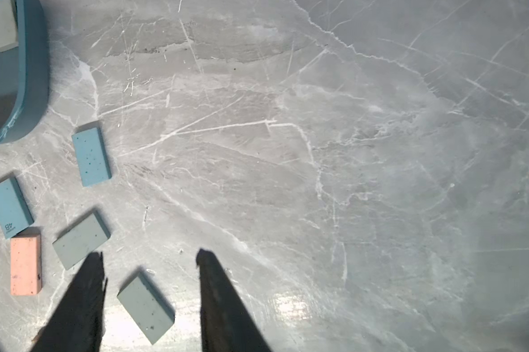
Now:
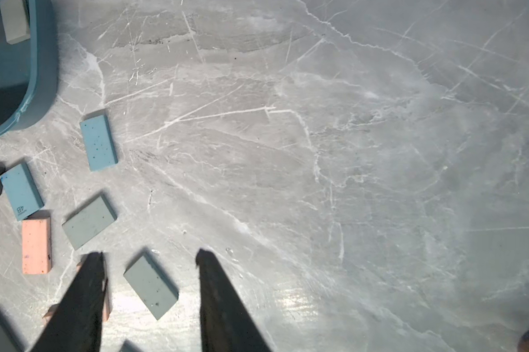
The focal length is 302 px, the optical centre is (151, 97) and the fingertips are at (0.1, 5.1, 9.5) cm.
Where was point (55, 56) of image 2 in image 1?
[46, 65]
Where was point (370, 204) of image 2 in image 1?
[375, 222]
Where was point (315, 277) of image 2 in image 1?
[317, 299]
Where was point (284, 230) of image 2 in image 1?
[285, 249]
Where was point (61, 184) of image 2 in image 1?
[51, 200]
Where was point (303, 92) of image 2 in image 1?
[305, 105]
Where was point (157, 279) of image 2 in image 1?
[152, 301]
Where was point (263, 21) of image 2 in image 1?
[264, 30]
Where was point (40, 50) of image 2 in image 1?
[28, 58]
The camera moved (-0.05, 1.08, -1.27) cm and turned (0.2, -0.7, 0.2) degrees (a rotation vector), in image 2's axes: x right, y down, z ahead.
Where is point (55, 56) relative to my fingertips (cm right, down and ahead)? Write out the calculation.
Same point in image 1: (46, 65)
Lens distortion: small, but non-square pixels can throw off triangulation
Estimated depth ~ 29.2 cm
Right of the camera ~ -9.2 cm
Down from the camera ~ -3.7 cm
From the fingertips = (right, down, depth) - fingertips = (-9.2, -3.7, 29.2) - (0.1, 5.1, 9.5) = (-9.3, -8.8, 19.7) cm
Would closing now pinch that exact spot? no
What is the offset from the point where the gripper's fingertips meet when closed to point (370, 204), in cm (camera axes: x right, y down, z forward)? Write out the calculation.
Same point in image 1: (375, 222)
Lens distortion: small
With the camera's turn undone = (375, 222) rotated by (-0.2, 0.7, -0.2) degrees = (382, 224)
Parallax in y = 224 - 204 = 20 px
Pixels from centre = 224 - 97 = 127 px
Depth = (focal length * move down - pixels from centre * move ahead) / parallax = (302 * 1.08 - 127 * (-1.27)) / 20 = (326.16 - (-161.29)) / 20 = 487.45 / 20 = 24.4 cm
Right of the camera ~ 17.8 cm
Down from the camera ~ 8.1 cm
From the fingertips = (right, down, depth) - fingertips = (17.8, 8.1, 24.4) - (0.1, 5.1, 9.5) = (17.7, 3.0, 14.9) cm
Would closing now pinch that exact spot? no
